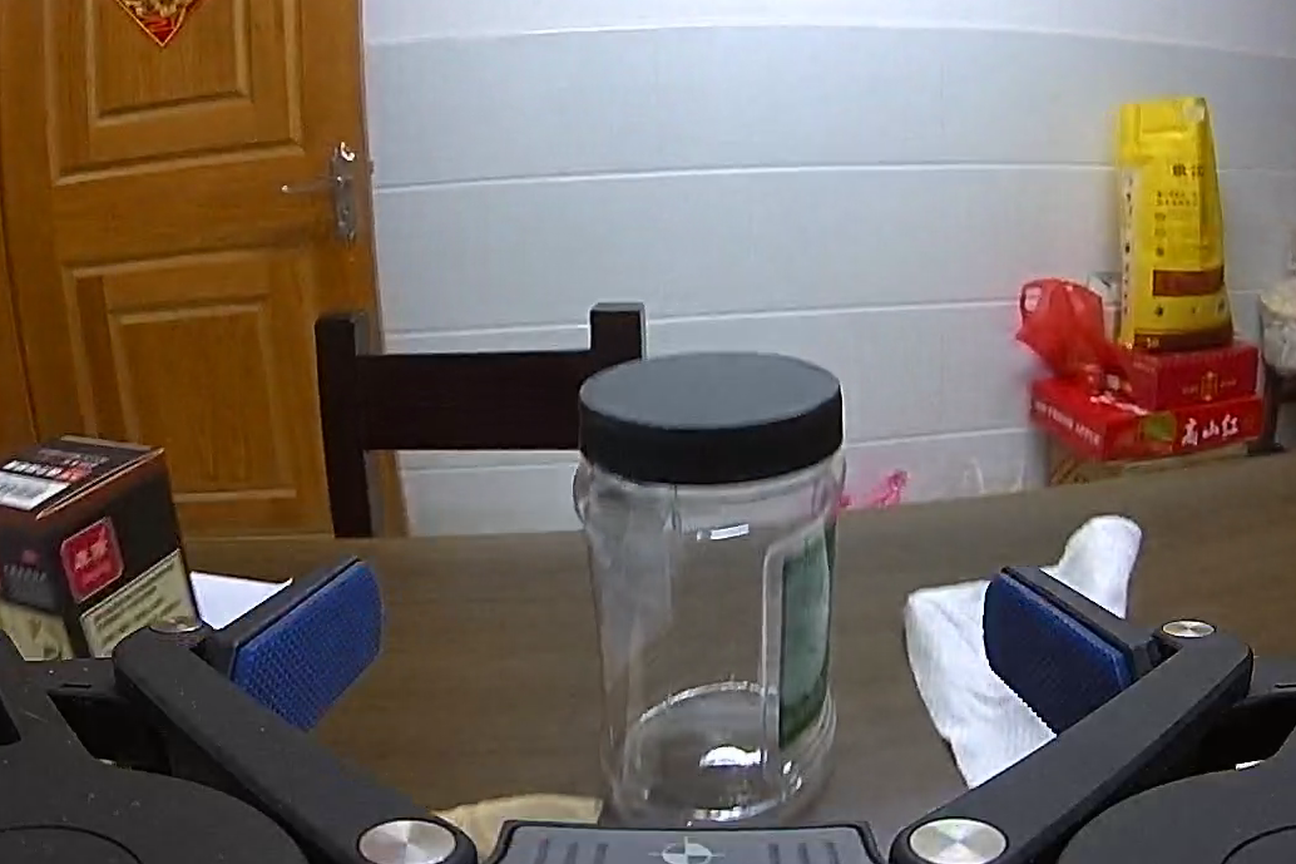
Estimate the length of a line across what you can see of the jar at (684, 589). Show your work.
Physical span ~ 7.9 cm
Endpoints: (593, 589), (831, 589)
Span in the image = 831 - 593 = 238 px
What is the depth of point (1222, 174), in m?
1.943
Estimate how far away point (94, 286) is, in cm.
162.0
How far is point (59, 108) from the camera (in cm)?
152.7
